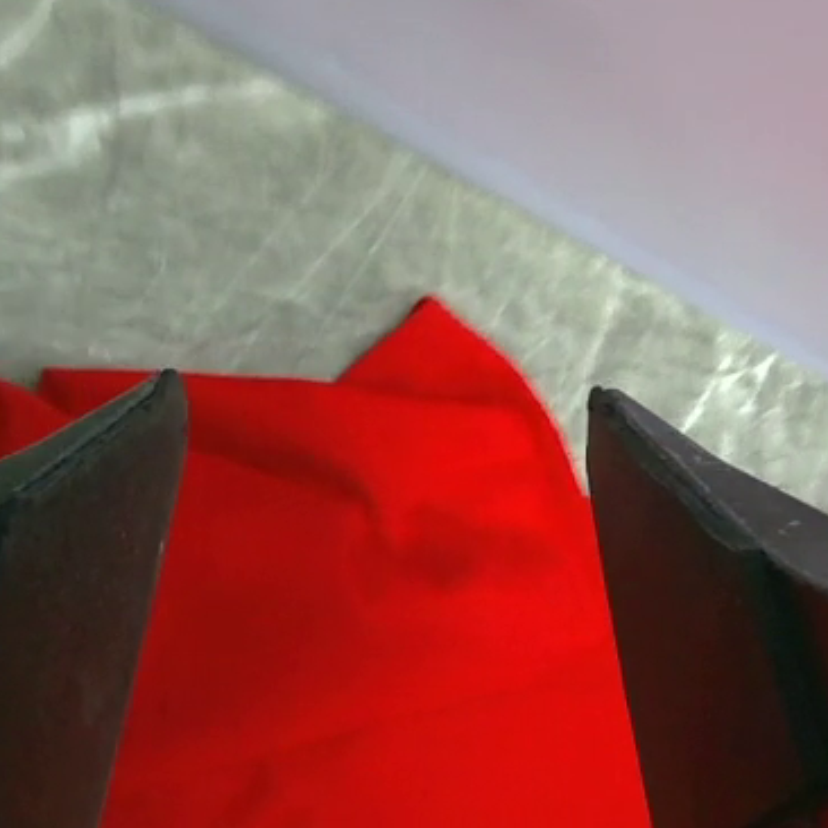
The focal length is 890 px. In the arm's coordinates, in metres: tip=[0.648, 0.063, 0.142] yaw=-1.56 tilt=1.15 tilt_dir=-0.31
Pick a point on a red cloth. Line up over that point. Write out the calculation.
Red cloth: at (381, 648)
Going straight down, the gripper lands at: (149, 417)
Offset right in the image ≈ 0.068 m
Offset up in the image ≈ -0.067 m
Image right, in the arm's axes = (cos(yaw), sin(yaw)) = (cos(-1.56), sin(-1.56)) = (0.011, -1.000)
Image up, in the arm's axes = (-sin(yaw), cos(yaw)) = (1.000, 0.011)
Move = offset right × image right + offset up × image up = 0.068 × (0.011, -1.000) + (-0.067) × (1.000, 0.011) = (-0.066, -0.069) m
Goal = tip + move = (0.648, 0.063) + (-0.066, -0.069) = (0.582, -0.006) m
Distance to move = √((-0.066)² + (-0.069)²) = 0.095 m
Already lined up (within 0.02 m)? 0.095 ≥ 0.02, so no
